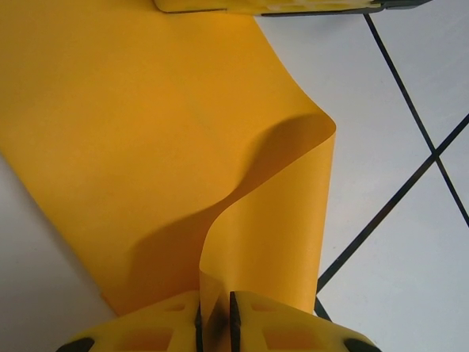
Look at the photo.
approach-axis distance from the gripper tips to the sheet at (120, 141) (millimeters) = 18
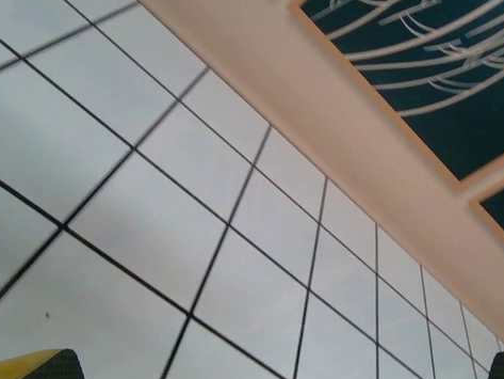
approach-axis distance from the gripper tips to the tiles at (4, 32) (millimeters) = 266
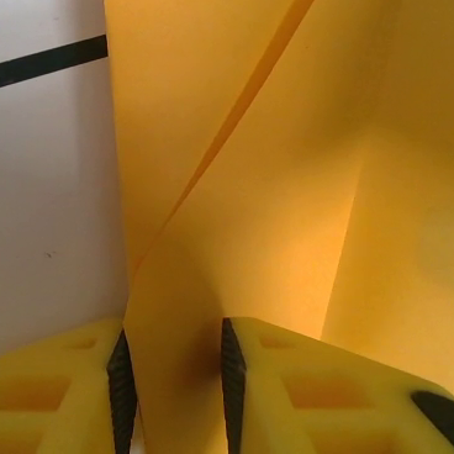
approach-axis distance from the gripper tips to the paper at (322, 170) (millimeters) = 26
